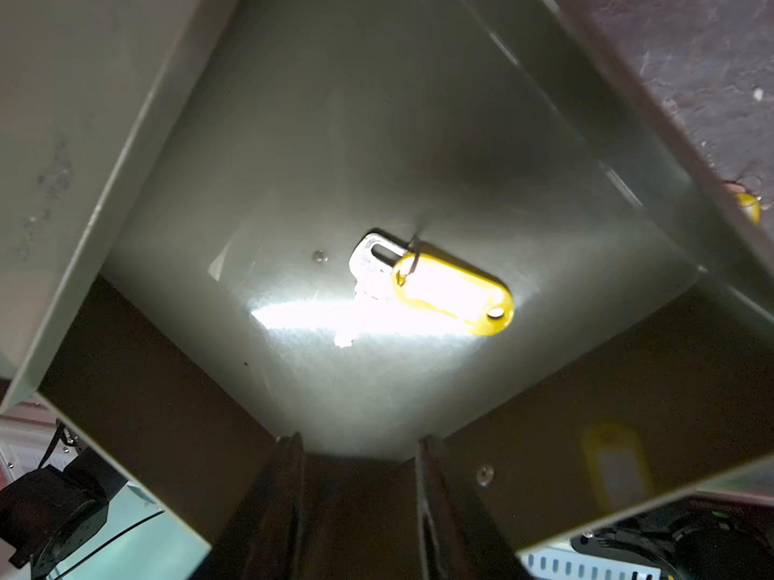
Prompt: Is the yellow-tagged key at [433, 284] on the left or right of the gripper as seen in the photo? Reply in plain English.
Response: The lateral correction needed for the yellow-tagged key at [433, 284] is to the right.

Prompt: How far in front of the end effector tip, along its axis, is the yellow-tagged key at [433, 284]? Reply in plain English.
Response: The yellow-tagged key at [433, 284] lies ahead of the gripper tips, along the gripper axis, by 59 mm.

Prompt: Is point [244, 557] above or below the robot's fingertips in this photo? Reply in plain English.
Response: In the photo, point [244, 557] is below the robot's fingertips.

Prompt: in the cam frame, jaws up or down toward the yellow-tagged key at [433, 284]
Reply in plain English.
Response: In my own camera frame, to point at the yellow-tagged key at [433, 284] I have to go up.

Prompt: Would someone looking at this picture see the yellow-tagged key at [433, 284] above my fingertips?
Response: Yes.

